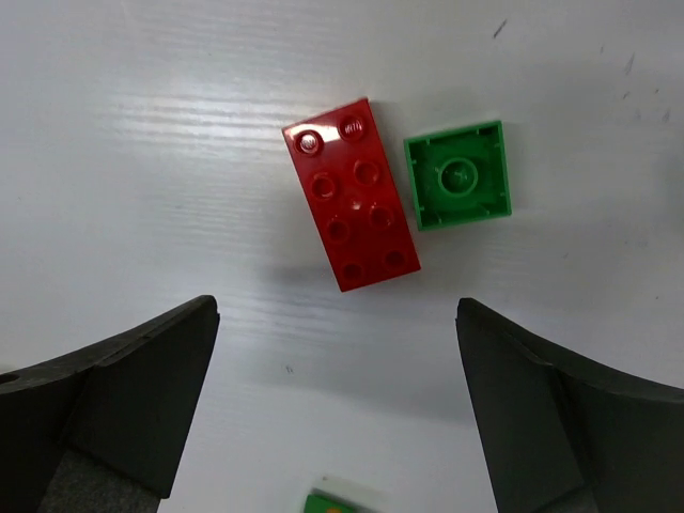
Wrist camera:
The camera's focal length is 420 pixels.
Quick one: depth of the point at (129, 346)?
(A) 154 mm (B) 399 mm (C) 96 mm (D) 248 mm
(C) 96 mm
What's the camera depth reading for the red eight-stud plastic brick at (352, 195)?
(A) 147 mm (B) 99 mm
(A) 147 mm
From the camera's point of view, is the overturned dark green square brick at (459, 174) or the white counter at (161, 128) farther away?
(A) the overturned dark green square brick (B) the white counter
(B) the white counter
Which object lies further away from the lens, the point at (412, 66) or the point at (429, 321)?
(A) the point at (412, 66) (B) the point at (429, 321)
(B) the point at (429, 321)
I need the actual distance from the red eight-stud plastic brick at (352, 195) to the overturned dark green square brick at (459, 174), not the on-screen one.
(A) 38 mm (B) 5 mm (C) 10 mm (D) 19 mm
(A) 38 mm
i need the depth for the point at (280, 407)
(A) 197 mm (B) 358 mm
(A) 197 mm
